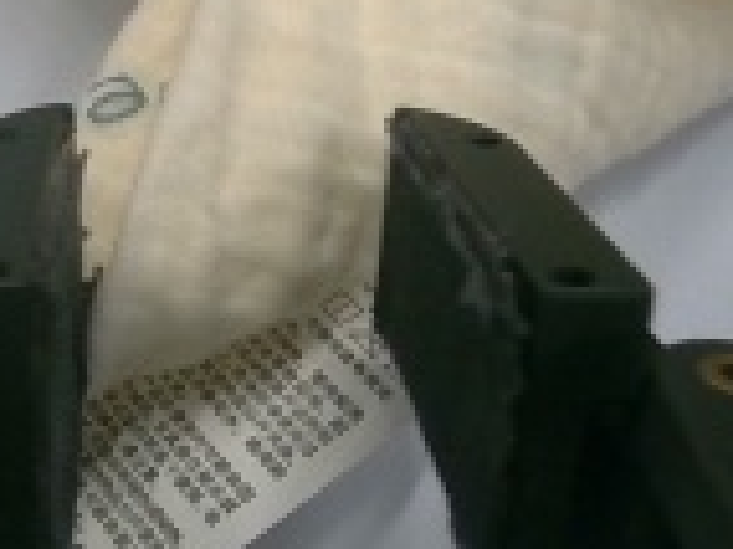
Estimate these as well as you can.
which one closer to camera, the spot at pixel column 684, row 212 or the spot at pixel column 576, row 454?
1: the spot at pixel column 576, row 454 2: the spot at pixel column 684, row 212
1
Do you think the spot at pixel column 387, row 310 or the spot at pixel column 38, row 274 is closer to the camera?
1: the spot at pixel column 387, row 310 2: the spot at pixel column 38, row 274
2
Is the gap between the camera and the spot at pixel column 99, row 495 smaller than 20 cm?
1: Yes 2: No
1
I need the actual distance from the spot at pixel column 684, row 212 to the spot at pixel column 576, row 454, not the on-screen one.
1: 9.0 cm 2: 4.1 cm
1
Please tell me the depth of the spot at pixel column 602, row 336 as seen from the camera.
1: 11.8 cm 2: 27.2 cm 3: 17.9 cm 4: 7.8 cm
4
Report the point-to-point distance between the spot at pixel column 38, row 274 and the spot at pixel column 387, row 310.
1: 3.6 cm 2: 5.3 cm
1
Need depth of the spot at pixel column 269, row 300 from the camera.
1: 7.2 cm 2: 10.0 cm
2
